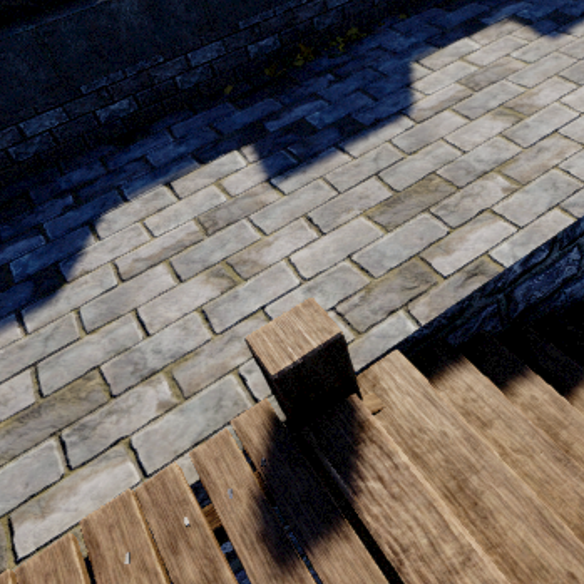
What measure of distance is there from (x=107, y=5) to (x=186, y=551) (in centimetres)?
410

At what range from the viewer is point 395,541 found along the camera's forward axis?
81.3 inches

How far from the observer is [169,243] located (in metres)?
3.92

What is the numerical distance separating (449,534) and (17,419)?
2.43 m

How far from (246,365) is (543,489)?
162 cm

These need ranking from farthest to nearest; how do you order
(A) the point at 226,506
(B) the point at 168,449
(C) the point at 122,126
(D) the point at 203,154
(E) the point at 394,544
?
1. (C) the point at 122,126
2. (D) the point at 203,154
3. (B) the point at 168,449
4. (A) the point at 226,506
5. (E) the point at 394,544

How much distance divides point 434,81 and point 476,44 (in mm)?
731

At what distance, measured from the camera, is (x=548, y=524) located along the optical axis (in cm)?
211

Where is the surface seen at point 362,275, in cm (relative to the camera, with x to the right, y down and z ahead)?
(44, -11, 326)

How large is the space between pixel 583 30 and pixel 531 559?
460 centimetres

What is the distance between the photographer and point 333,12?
5.33m

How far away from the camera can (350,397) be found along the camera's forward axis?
8.26ft

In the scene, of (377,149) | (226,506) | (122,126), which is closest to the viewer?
(226,506)

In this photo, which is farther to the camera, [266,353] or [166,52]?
[166,52]

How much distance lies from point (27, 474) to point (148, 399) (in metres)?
0.65

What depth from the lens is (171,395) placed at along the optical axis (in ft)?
10.0

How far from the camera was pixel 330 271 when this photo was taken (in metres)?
3.34

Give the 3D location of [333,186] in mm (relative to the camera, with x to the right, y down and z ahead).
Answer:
(323, -783, 3909)

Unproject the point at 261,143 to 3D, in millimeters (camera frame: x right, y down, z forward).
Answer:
(-230, -1256, 4516)

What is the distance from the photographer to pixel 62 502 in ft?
9.18

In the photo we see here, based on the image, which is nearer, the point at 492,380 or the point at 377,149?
the point at 492,380

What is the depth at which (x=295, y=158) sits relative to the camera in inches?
167

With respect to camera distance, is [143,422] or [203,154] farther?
[203,154]
